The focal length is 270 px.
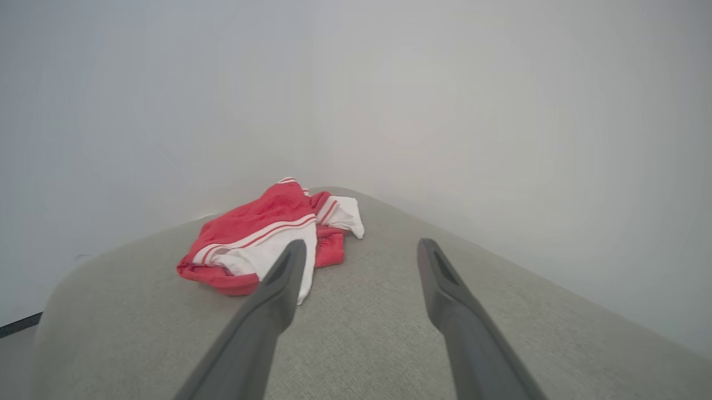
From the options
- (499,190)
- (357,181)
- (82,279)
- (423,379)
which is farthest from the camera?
(357,181)

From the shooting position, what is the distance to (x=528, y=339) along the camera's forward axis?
259mm

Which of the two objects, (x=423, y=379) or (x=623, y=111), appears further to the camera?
(x=623, y=111)

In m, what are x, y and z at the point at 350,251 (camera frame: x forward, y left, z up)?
(0.375, 0.006, -0.073)

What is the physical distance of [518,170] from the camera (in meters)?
0.471

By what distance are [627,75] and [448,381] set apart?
43.5cm

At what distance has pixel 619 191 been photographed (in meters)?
0.379

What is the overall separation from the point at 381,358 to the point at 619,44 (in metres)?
0.477

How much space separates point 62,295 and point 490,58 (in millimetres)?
682

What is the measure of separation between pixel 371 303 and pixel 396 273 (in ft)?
0.205

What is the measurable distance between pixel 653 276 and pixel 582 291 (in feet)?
0.323

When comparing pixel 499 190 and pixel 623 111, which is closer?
pixel 623 111

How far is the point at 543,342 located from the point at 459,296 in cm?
26.0

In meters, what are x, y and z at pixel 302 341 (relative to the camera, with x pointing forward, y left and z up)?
(0.249, 0.048, -0.131)

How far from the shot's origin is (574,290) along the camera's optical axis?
1.487 feet

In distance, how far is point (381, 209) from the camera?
50.1 centimetres

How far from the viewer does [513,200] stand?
491mm

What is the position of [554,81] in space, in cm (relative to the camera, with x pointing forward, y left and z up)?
(39.9, -29.8, 17.5)

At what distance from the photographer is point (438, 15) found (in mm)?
485

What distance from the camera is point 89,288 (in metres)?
0.313

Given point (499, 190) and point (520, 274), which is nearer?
point (520, 274)

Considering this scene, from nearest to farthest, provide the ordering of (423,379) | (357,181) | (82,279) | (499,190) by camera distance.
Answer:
(423,379)
(82,279)
(499,190)
(357,181)

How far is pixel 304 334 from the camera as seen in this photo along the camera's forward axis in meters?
0.255
